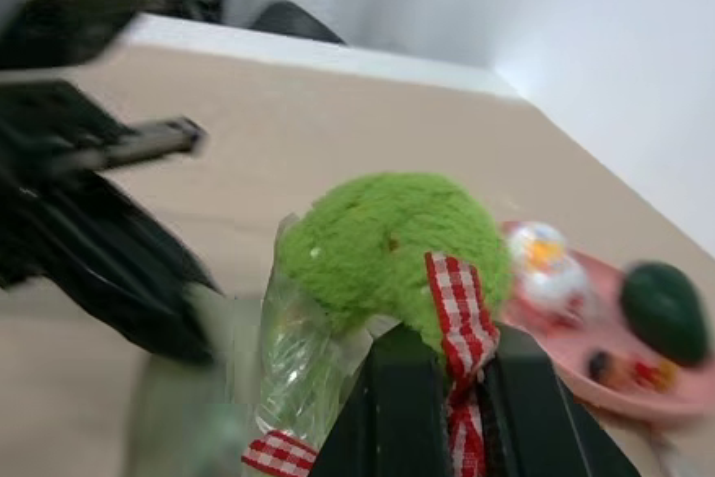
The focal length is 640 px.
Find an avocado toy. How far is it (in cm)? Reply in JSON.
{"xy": [660, 301], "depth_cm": 46.2}
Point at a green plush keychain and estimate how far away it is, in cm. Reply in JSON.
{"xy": [355, 249], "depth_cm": 10.6}
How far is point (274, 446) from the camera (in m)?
0.108
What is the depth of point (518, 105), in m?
0.862
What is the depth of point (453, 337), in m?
0.082
